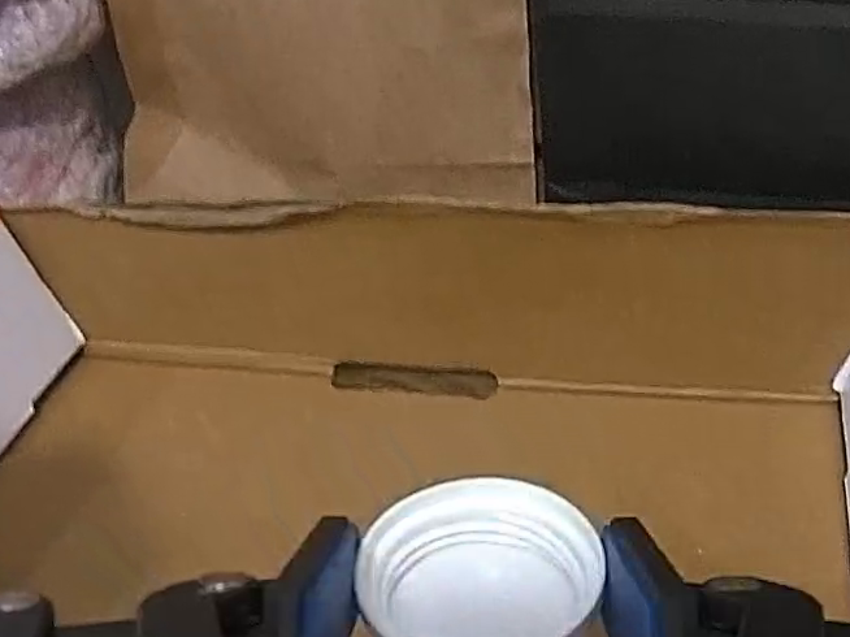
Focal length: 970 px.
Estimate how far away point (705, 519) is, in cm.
26.9
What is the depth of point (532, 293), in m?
0.306
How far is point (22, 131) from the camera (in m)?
0.403
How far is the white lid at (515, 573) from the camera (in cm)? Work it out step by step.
Actual span: about 3.2 cm
Opposite edges: (356, 573), (603, 573)
Apparent span = 603 - 356 = 247 px
Depth = focal length * actual span / apparent span = 970 * 3.2 / 247 = 12.6 cm
